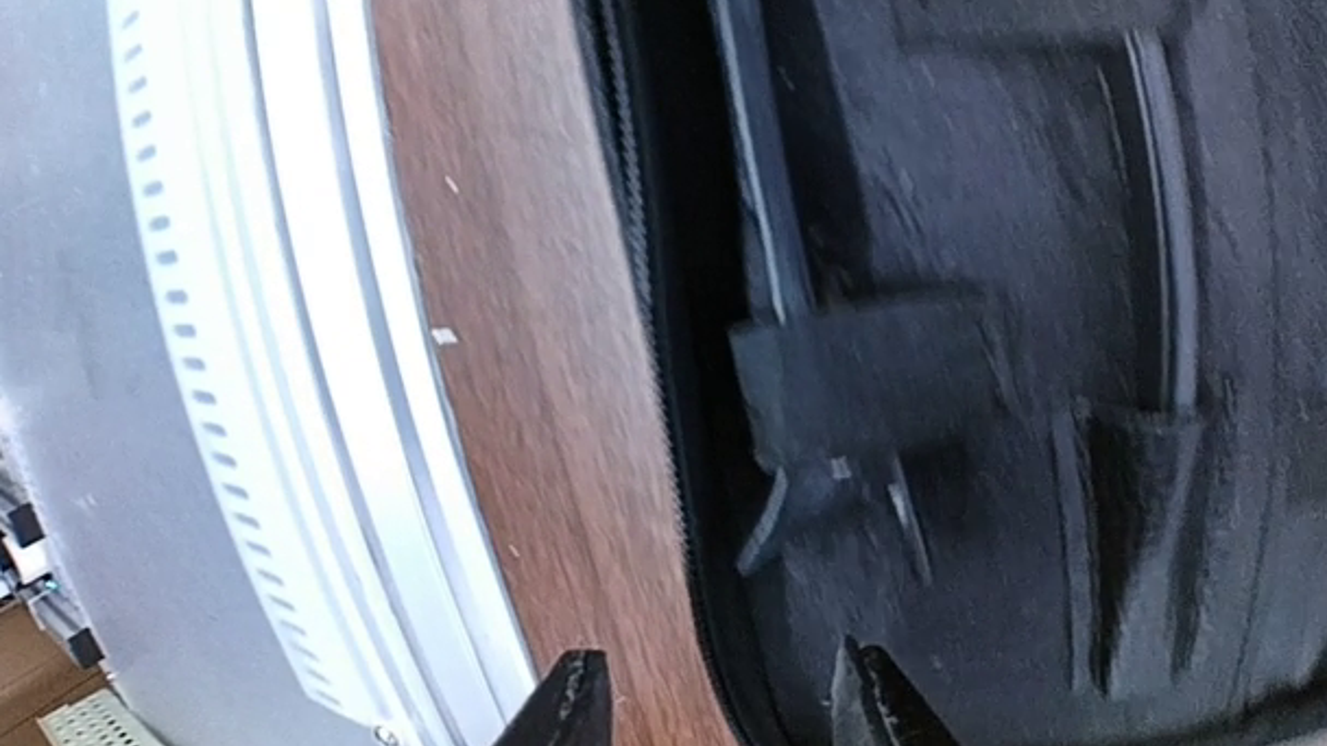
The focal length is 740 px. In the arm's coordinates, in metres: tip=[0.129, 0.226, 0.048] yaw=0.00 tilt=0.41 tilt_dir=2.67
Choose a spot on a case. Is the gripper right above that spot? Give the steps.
Case: pixel (1312, 206)
Spot straight below the gripper: (803, 532)
Gap right in the picture ≈ 0.076 m
Gap up in the picture ≈ 0.066 m
Picture right, in the arm's axes = (cos(yaw), sin(yaw)) = (cos(0.00), sin(0.00)) = (1.000, 0.000)
Picture up, in the arm's axes = (-sin(yaw), cos(yaw)) = (0.000, 1.000)
Move = gap right × picture right + gap up × picture up = 0.076 × (1.000, 0.000) + 0.066 × (0.000, 1.000) = (0.076, 0.066) m
New position = tip + move = (0.129, 0.226) + (0.076, 0.066) = (0.205, 0.292) m
Length of the move = √(0.076² + 0.066²) = 0.101 m
Lined up (within 0.02 m)? 0.101 ≥ 0.02, so no
